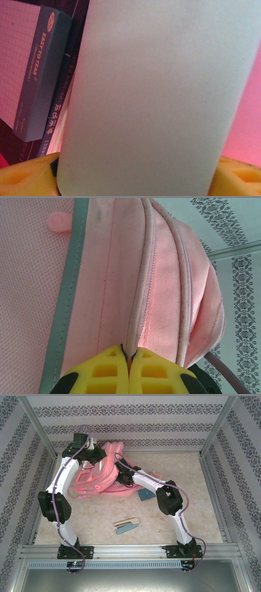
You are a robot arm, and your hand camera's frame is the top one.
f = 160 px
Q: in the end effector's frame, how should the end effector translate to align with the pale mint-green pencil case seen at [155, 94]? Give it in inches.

Move 0.3 in to the right and 1.9 in up.

